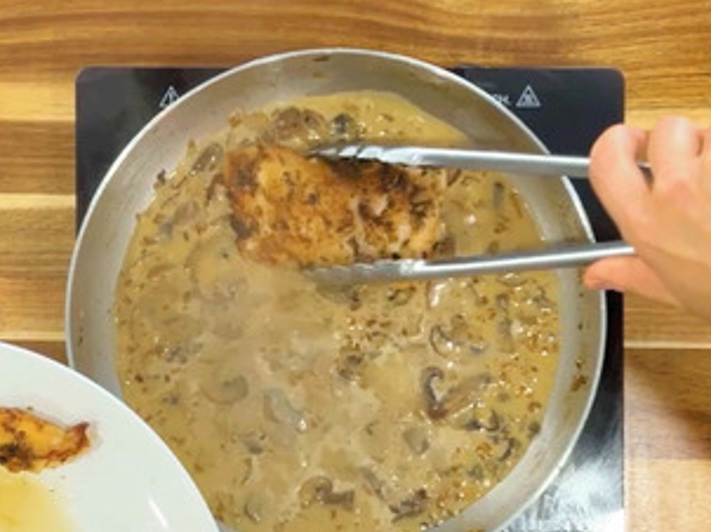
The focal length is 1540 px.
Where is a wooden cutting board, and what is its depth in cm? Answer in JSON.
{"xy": [693, 389], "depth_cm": 80.2}
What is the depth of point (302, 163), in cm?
76.1
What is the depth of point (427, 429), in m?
0.79
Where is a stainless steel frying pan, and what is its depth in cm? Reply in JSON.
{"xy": [434, 102], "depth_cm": 76.9}
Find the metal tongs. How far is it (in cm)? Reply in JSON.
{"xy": [507, 257], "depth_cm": 70.7}
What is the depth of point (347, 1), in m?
0.81
